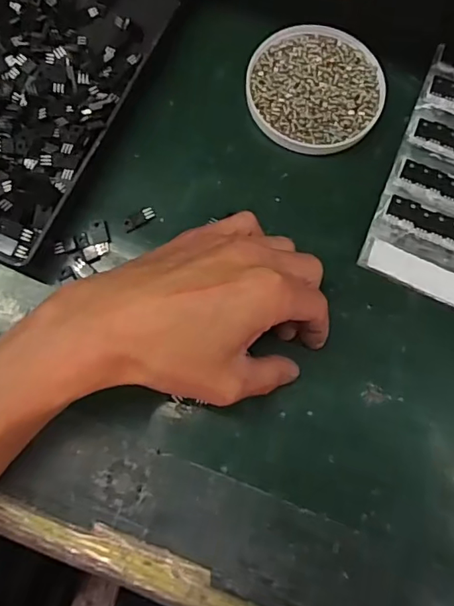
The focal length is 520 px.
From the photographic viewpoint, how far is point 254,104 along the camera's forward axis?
1.156 feet

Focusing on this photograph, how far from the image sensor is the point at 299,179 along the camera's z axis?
13.96 inches

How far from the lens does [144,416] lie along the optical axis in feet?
1.075

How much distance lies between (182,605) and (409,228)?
0.260 meters

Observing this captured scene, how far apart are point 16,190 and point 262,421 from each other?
0.214 m

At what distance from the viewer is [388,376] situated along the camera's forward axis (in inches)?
13.08

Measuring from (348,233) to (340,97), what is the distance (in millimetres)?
100

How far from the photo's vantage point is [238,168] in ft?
1.162

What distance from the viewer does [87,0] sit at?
371 millimetres

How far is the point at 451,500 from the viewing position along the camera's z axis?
0.320 m

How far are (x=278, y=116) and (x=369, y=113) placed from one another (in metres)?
0.065

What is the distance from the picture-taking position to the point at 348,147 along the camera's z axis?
0.357m

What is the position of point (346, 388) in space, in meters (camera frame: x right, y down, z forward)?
(0.075, 0.049, 0.331)

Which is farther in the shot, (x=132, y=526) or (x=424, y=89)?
(x=424, y=89)

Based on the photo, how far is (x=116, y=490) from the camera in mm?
317

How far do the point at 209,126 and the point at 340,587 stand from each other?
0.970 feet

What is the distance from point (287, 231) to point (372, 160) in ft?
0.268

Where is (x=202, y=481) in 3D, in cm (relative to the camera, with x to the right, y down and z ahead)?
(-1.3, 10.0, 32.2)

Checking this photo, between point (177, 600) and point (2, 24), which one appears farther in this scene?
point (2, 24)

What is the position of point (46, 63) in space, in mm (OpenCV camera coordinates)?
(-130, -175, 359)
